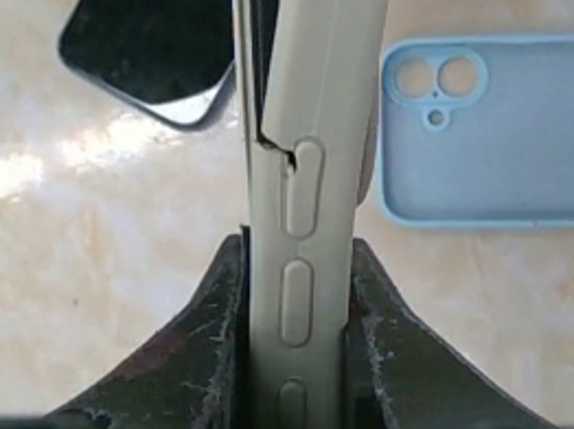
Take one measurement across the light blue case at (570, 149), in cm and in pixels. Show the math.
True span ~ 7.7 cm
Edges: (568, 36), (572, 226)
Apparent span = sqrt((572 - 568)**2 + (226 - 36)**2) = 190 px
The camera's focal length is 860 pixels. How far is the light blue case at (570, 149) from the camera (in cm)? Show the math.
Depth = focal length * true span / apparent span = 860 * 7.7 / 190 = 34.9 cm
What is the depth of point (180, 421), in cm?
7.6
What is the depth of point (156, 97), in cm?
35.1
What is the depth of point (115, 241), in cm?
36.1
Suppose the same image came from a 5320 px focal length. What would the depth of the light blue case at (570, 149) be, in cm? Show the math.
Depth = focal length * true span / apparent span = 5320 * 7.7 / 190 = 215.6 cm
